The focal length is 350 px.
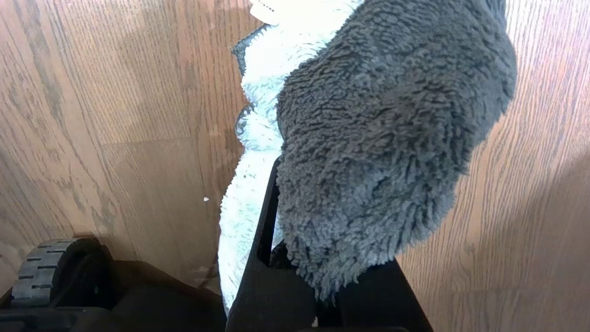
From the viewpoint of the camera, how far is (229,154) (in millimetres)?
478

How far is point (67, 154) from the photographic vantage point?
0.465 meters

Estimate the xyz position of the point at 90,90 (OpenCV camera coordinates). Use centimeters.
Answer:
(-26.6, -9.8, 43.3)

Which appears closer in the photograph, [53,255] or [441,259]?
[53,255]

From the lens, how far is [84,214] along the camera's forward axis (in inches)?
19.79

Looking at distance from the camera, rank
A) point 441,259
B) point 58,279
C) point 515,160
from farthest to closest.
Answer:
point 441,259 > point 515,160 > point 58,279

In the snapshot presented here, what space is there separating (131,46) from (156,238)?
0.284m

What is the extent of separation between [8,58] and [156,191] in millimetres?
246

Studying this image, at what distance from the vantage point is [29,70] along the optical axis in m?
0.419

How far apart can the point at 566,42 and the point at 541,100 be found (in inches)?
2.94

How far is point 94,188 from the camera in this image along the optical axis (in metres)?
0.487

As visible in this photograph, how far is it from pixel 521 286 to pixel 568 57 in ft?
1.256

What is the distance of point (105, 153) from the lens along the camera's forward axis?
0.467m

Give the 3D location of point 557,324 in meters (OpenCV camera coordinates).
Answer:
(0.489, 0.297, 0.648)

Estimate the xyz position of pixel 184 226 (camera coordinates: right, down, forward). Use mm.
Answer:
(-172, 93, 520)

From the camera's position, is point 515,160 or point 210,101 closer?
point 210,101

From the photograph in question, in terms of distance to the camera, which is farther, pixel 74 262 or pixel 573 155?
pixel 573 155

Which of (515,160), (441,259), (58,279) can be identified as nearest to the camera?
(58,279)

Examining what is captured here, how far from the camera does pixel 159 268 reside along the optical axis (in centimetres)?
54.8

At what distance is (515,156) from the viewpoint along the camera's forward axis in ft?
1.668

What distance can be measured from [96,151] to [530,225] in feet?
2.202

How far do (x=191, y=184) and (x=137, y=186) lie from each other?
80 millimetres

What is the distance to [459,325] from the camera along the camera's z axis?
2.084ft
